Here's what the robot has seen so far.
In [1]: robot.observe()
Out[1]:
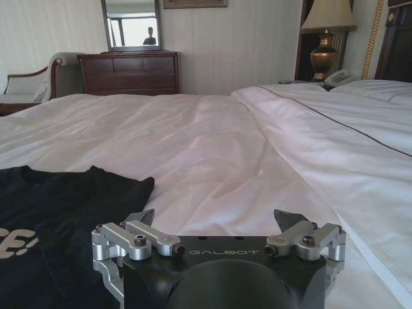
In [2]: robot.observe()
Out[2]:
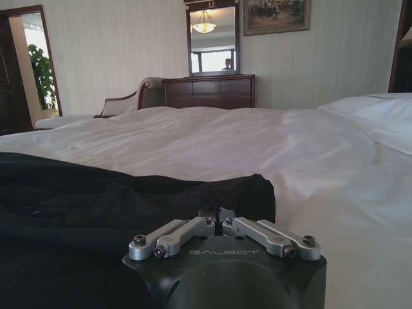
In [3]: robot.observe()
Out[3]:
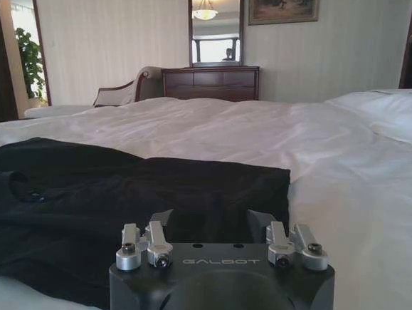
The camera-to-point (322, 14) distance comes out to 3.22 metres.
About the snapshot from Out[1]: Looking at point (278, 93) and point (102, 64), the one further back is point (102, 64).
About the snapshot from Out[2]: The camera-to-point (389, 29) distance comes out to 2.84 metres.
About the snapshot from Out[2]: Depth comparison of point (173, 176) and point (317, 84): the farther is point (317, 84).
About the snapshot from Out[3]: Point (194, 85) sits 3.29 metres from the camera.
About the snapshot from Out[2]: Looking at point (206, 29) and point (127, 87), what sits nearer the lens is point (206, 29).
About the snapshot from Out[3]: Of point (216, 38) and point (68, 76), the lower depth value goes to point (216, 38).
